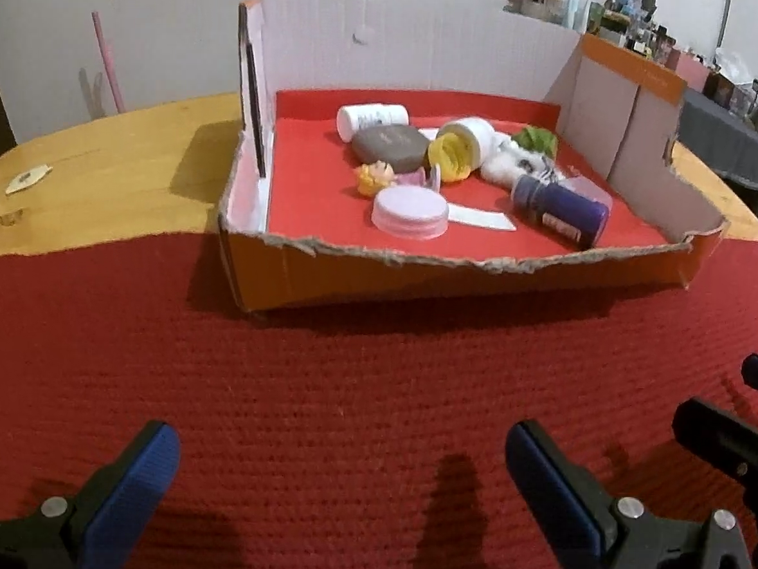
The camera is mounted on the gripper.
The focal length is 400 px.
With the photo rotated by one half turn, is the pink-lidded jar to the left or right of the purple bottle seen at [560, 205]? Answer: Right.
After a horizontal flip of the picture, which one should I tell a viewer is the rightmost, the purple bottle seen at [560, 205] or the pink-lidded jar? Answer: The pink-lidded jar.
